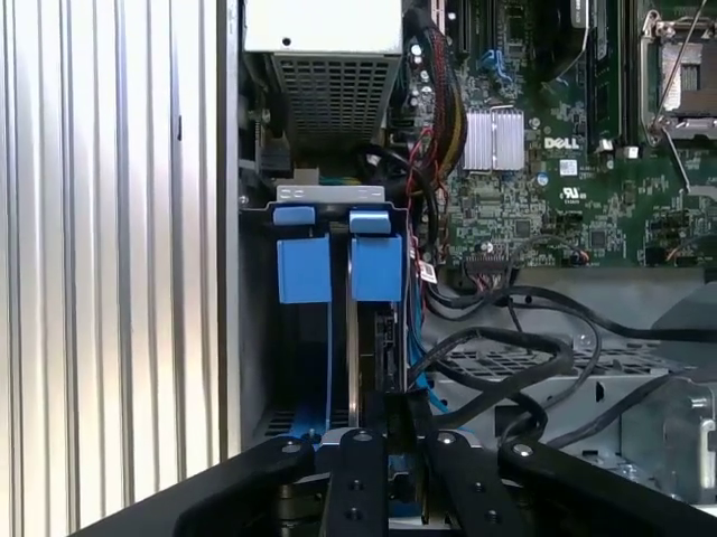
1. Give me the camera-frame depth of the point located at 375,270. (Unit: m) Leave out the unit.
0.182
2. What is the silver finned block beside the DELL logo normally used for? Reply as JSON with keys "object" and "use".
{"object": "heatsink", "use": "drawing heat away from a chip"}
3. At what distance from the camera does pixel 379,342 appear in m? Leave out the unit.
0.188
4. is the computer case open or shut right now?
It's open, with the inside exposed.
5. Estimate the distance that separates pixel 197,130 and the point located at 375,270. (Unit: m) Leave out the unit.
0.221
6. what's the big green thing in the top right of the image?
It's a computer motherboard.
